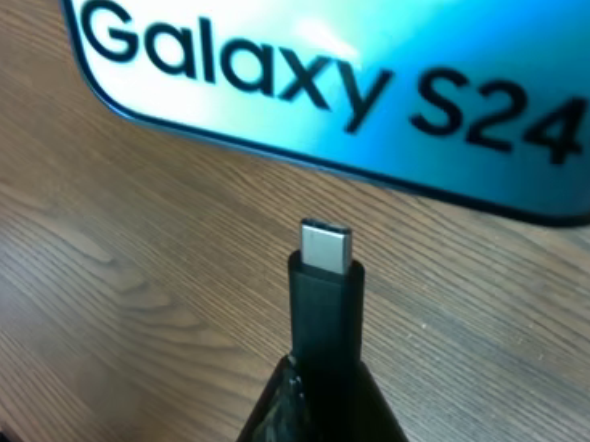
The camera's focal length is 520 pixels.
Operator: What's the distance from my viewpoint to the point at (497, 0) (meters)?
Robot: About 0.047 m
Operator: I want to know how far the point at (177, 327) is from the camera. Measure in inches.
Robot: About 15.6 in
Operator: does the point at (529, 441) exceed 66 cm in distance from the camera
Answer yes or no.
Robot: No
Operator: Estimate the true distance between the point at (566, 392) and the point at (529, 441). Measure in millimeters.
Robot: About 33 mm
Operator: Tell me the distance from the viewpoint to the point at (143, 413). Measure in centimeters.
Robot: About 41.1 cm
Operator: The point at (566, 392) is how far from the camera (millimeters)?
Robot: About 263 mm
